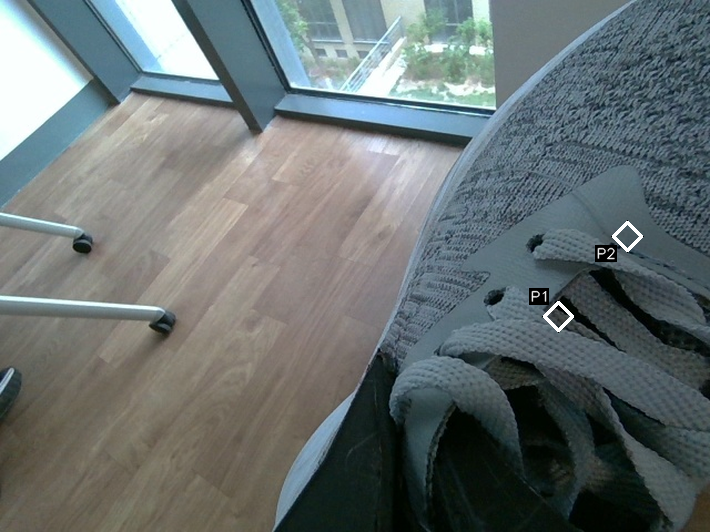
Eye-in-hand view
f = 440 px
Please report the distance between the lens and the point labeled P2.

I'd estimate 8.5 centimetres.

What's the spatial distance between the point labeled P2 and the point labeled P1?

Roughly 2.1 centimetres in a straight line.

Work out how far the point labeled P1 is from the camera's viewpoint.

8.3 centimetres.

